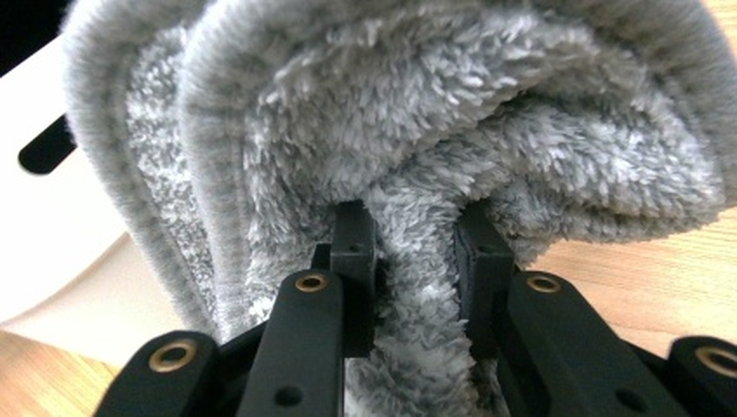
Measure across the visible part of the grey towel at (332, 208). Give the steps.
Actual span ≈ 14.2 cm
Edge pixels: (119, 208), (727, 208)
Apparent span = 727 - 119 = 608 px
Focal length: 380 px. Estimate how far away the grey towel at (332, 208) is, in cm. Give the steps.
Distance = focal length · actual span / apparent span = 380 · 14.2 / 608 = 8.9 cm
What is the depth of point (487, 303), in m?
0.077
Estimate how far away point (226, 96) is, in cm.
7.6
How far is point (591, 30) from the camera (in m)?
0.068
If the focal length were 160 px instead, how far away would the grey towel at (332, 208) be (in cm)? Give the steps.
Distance = focal length · actual span / apparent span = 160 · 14.2 / 608 = 3.7 cm
